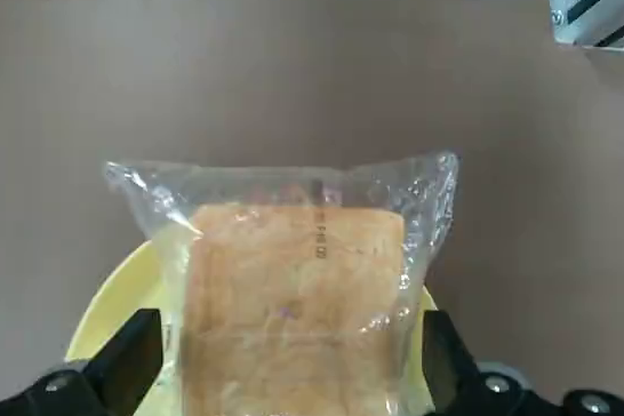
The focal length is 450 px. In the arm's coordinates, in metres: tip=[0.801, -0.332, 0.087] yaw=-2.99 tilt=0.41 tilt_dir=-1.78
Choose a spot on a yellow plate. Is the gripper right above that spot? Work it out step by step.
Yellow plate: at (132, 288)
Going straight down, the gripper lands at: (295, 315)
Gap right in the image ≈ -0.075 m
Gap up in the image ≈ 0.008 m
Image right, in the arm's axes = (cos(yaw), sin(yaw)) = (cos(-2.99), sin(-2.99)) = (-0.989, -0.151)
Image up, in the arm's axes = (-sin(yaw), cos(yaw)) = (0.151, -0.989)
Move = gap right * image right + gap up * image up = -0.075 * (-0.989, -0.151) + 0.008 * (0.151, -0.989) = (0.075, 0.003) m
Goal = tip + move = (0.801, -0.332) + (0.075, 0.003) = (0.876, -0.329) m
Distance to move = sqrt(0.075^2 + 0.003^2) = 0.075 m
Lined up (within 0.02 m)? 0.075 >= 0.02, so no
